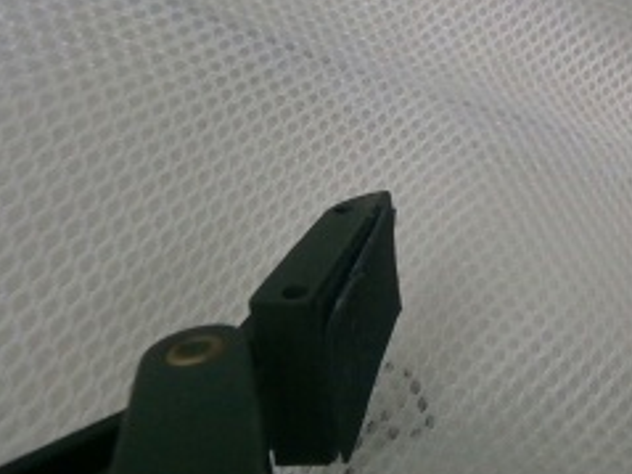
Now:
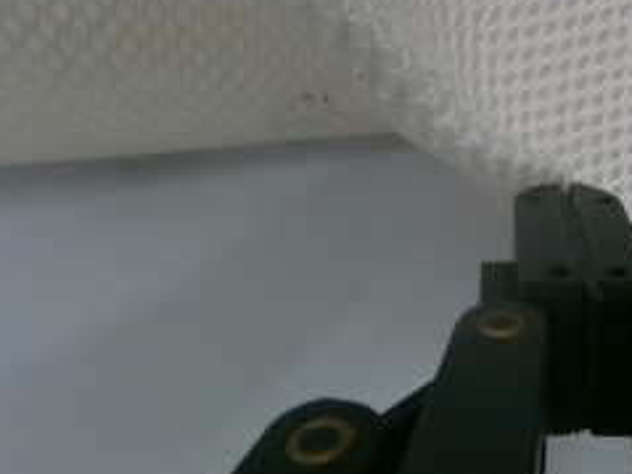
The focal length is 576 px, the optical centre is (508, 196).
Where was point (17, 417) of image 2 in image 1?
out of view
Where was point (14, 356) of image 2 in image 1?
out of view
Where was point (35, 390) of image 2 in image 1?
out of view
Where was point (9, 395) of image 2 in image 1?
out of view
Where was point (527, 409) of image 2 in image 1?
on the gripper
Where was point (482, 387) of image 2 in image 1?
on the gripper
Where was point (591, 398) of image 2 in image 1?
on the gripper
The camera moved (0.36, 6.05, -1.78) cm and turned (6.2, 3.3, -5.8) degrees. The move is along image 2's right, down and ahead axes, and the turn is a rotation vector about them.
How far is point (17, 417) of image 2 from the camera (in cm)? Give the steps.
Match in image 1: out of view, so can't triangulate
Depth ≈ 12.3 cm
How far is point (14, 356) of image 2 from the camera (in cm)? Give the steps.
Match in image 1: out of view, so can't triangulate
Depth ≈ 12.7 cm
